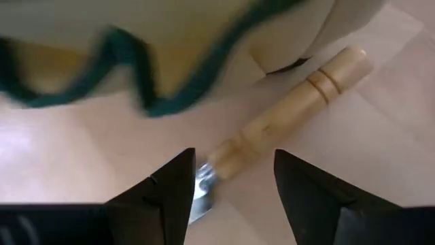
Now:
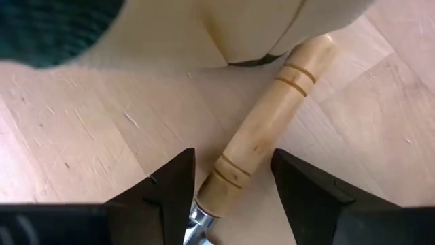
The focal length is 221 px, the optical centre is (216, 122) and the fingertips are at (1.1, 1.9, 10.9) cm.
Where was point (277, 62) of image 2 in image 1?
[308, 63]
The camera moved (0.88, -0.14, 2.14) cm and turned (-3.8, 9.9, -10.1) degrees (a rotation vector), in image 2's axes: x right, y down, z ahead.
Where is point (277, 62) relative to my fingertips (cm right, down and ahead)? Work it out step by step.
Same point in image 1: (308, 63)
Lens distortion: small
Corrected for the turn = (308, 63) rotated by (3.8, -9.9, 10.1) degrees = (277, 64)
Parallax in y = 64 − 62 = 2 px, too small to triangulate
Depth ≈ 10.9 cm
Right of the camera = (x − centre x) × depth ÷ focal length = (277 − 216) × 10.9 ÷ 221 = 3.0 cm
Down from the camera = (y − centre y) × depth ÷ focal length = (62 − 122) × 10.9 ÷ 221 = -3.0 cm
Offset = (right, down, depth) − fingertips = (3.0, -3.0, 10.9) − (1.1, 1.9, 10.9) = (1.9, -4.9, 0.0) cm
Would the fingertips close on that exact spot? no
